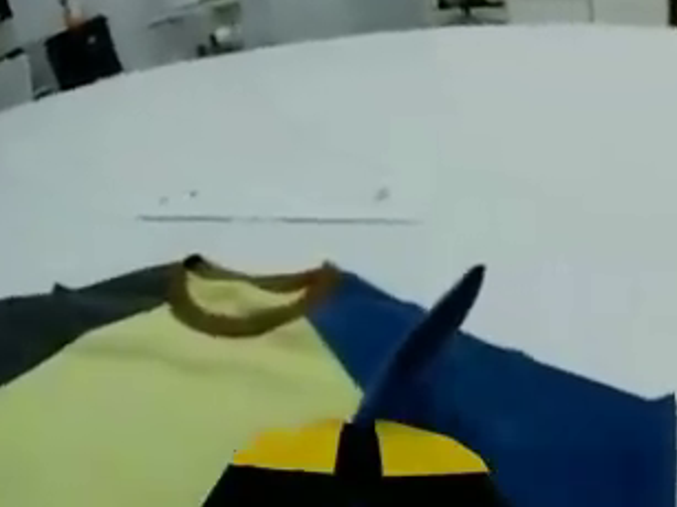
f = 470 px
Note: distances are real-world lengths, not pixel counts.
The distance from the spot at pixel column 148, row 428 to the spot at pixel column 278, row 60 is 762 mm.
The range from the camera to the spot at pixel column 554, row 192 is 353 mm.
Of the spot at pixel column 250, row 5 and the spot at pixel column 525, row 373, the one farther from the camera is the spot at pixel column 250, row 5.
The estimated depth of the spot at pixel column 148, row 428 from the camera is 245 mm.
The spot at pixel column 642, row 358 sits 219 mm from the camera.
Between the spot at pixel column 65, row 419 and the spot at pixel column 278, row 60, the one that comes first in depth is the spot at pixel column 65, row 419.
